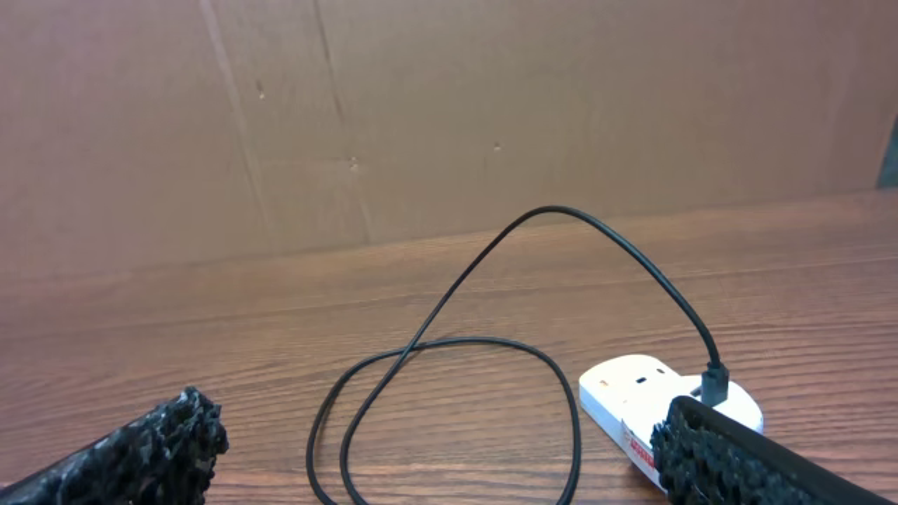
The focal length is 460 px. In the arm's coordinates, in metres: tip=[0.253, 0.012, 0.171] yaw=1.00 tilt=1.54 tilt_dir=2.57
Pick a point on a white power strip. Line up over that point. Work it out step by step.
White power strip: pixel (632, 386)
Spot straight below the gripper: below the picture
Offset right in the picture ≈ 0.102 m
Offset up in the picture ≈ 0.160 m
Picture right, in the arm's axes = (cos(yaw), sin(yaw)) = (cos(1.00), sin(1.00)) = (0.540, 0.841)
Picture up, in the arm's axes = (-sin(yaw), cos(yaw)) = (-0.841, 0.540)
Move = offset right × picture right + offset up × picture up = 0.102 × (0.540, 0.841) + 0.160 × (-0.841, 0.540) = (-0.079, 0.172) m
Target = tip + move = (0.253, 0.012) + (-0.079, 0.172) = (0.174, 0.184) m
Distance to move = √((-0.079)² + 0.172²) = 0.189 m
Lined up before the move (within 0.02 m)? 0.189 ≥ 0.02, so no
